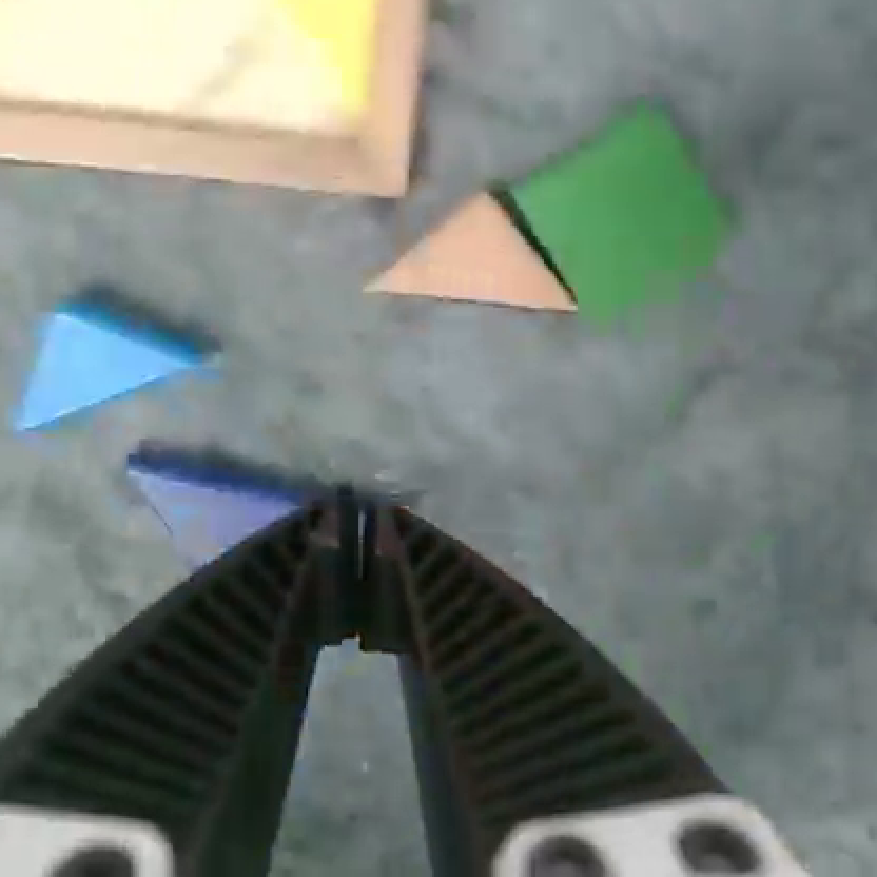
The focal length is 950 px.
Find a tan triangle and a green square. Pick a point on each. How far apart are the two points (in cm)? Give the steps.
Tan triangle: at (473, 260), depth ~ 20.9 cm
Green square: at (620, 211), depth ~ 20.4 cm
Gap in the image plane ~ 3.3 cm
Depth gap = 20.9 - 20.4 = 0.5 cm
Straight-line distance = sqrt(gap in the image plane**2 + depth gap**2) = sqrt(3.3**2 + 0.5**2) = 3.3 cm
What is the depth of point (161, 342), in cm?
21.2
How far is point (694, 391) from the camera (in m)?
0.220
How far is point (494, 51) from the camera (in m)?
0.204
